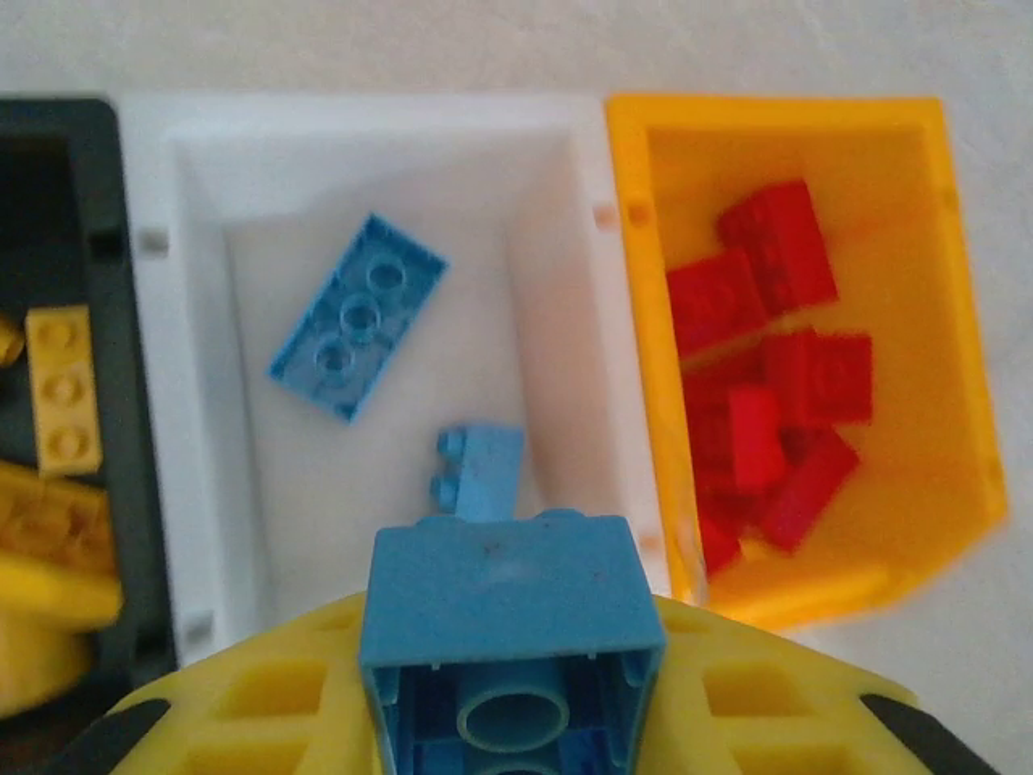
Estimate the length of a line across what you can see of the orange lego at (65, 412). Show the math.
Physical size ≈ 4.9 cm
Edges: (56, 308), (71, 474)
Size in the image = √((71 - 56)² + (474 - 308)²) = 167 px
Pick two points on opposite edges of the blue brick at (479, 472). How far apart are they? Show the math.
Physical size ≈ 2.5 cm
Edges: (444, 468), (518, 477)
Size in the image = √((518 - 444)² + (477 - 468)²) = 75 px
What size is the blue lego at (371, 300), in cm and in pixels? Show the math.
Physical size ≈ 6.2 cm
Edges: (308, 397), (411, 241)
Size in the image = √((411 - 308)² + (397 - 241)²) = 187 px
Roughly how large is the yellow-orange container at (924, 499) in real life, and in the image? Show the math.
Physical size ≈ 17.8 cm
Edges: (773, 100), (849, 611)
Size in the image = √((849 - 773)² + (611 - 100)²) = 517 px
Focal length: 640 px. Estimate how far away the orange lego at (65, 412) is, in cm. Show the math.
Depth = focal length × physical size / size in the image = 640 × 4.9 / 167 = 18.8 cm
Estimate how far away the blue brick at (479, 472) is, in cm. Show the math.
Depth = focal length × physical size / size in the image = 640 × 2.5 / 75 = 21.3 cm
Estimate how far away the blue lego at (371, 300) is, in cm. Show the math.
Depth = focal length × physical size / size in the image = 640 × 6.2 / 187 = 21.2 cm
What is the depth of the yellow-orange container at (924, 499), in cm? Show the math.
Depth = focal length × physical size / size in the image = 640 × 17.8 / 517 = 22.0 cm
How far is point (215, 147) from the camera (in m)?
0.154
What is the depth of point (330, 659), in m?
0.070
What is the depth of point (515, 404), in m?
0.242
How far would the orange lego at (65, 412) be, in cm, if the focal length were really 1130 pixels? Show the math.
Depth = focal length × physical size / size in the image = 1130 × 4.9 / 167 = 33.2 cm
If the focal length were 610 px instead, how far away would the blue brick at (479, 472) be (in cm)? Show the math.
Depth = focal length × physical size / size in the image = 610 × 2.5 / 75 = 20.3 cm
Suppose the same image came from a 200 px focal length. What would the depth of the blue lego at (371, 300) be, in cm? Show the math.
Depth = focal length × physical size / size in the image = 200 × 6.2 / 187 = 6.6 cm
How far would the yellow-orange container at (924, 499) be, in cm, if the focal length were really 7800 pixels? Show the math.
Depth = focal length × physical size / size in the image = 7800 × 17.8 / 517 = 268.5 cm
